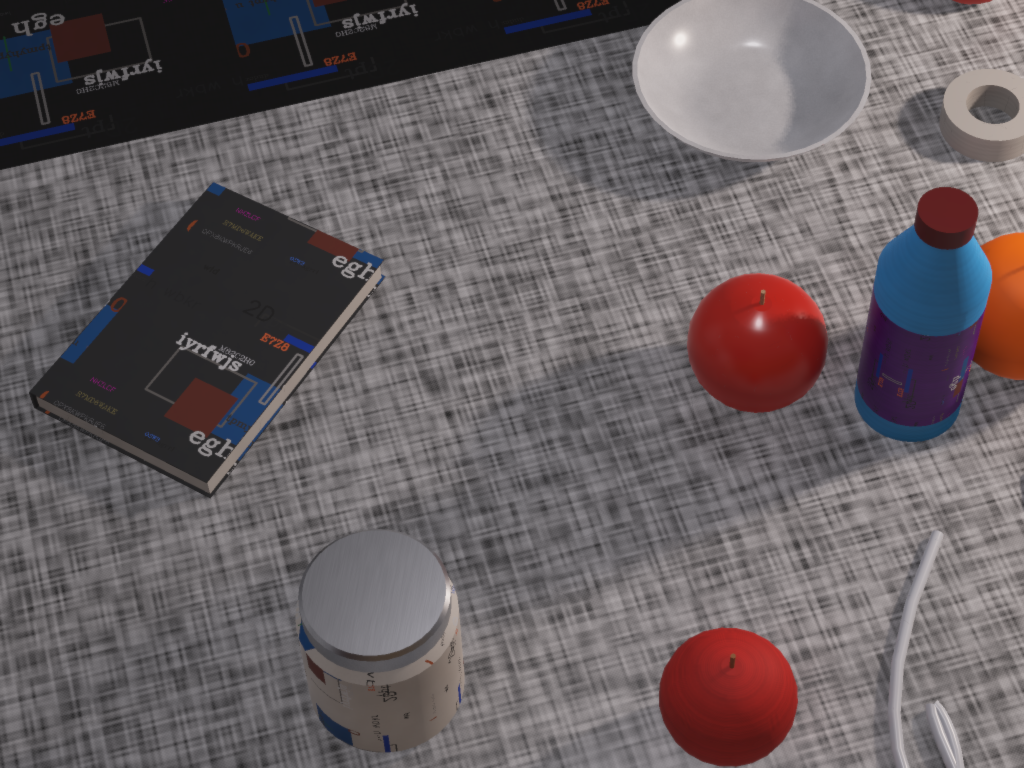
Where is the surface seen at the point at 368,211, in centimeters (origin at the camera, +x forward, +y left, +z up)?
(130.3, 8.6, 10.3)

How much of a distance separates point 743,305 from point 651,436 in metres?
0.092

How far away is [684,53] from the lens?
1.357 metres

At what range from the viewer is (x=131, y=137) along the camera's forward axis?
2523 millimetres

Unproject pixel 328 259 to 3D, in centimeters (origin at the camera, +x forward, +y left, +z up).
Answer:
(126.1, 10.6, 7.2)

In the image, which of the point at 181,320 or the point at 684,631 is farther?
the point at 181,320

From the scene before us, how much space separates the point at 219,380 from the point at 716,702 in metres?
0.346

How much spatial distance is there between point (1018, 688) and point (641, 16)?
64.05 inches

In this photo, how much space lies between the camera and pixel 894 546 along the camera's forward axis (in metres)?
1.159

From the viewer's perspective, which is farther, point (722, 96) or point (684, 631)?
point (722, 96)

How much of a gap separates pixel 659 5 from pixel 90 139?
2.278ft

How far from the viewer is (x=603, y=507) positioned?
3.862 ft

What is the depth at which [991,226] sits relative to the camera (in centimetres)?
128.5

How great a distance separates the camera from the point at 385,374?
4.042ft

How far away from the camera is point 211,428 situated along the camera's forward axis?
1.193m

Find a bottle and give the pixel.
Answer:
(924,321)

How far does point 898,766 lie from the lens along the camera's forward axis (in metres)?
1.079

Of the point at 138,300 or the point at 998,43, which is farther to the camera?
the point at 998,43

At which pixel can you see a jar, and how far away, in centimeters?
(380, 640), 102.3 centimeters
